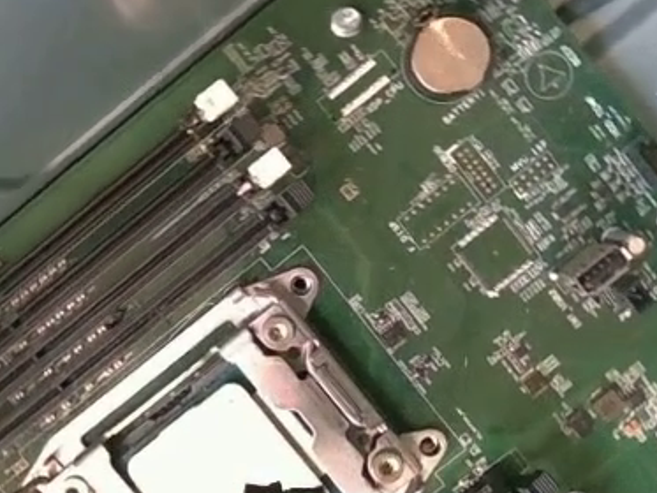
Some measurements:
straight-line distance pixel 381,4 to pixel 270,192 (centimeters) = 6
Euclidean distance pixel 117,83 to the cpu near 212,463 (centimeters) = 10
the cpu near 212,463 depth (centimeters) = 18
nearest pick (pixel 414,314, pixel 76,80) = pixel 76,80
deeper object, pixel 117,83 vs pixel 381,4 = pixel 381,4
